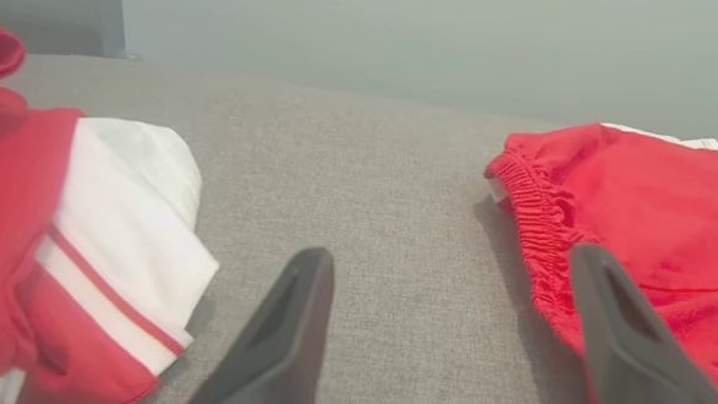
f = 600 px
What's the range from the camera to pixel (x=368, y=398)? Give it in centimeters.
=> About 22.1cm.
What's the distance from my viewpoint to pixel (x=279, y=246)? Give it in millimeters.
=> About 287mm.
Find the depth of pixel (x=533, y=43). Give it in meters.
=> About 0.726m.
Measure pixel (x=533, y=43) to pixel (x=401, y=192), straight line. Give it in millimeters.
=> About 473mm.
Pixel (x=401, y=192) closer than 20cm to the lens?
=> No.
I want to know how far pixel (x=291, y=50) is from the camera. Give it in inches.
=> About 30.5in.
